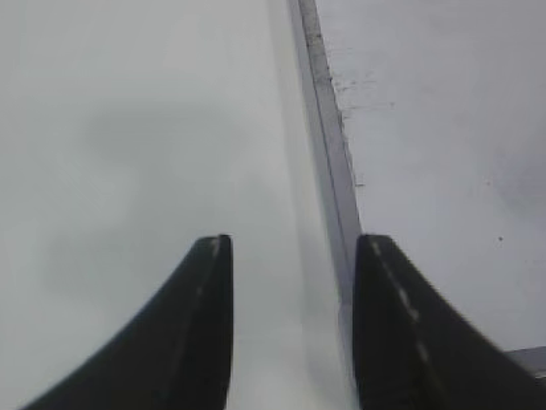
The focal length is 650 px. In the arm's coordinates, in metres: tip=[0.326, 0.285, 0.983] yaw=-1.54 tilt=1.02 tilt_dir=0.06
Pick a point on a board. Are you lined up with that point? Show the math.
Board: at (509, 0)
Spot straight below the gripper: below the picture
Error right in the picture ≈ 0.138 m
Error up in the picture ≈ 0.280 m
Picture right, in the arm's axes = (cos(yaw), sin(yaw)) = (cos(-1.54), sin(-1.54)) = (0.031, -1.000)
Picture up, in the arm's axes = (-sin(yaw), cos(yaw)) = (1.000, 0.031)
Move = error right × picture right + error up × picture up = 0.138 × (0.031, -1.000) + 0.280 × (1.000, 0.031) = (0.284, -0.129) m
Goal = tip + move = (0.326, 0.285) + (0.284, -0.129) = (0.610, 0.156) m
Distance to move = √(0.284² + (-0.129)²) = 0.312 m
Lined up (within 0.02 m)? 0.312 ≥ 0.02, so no
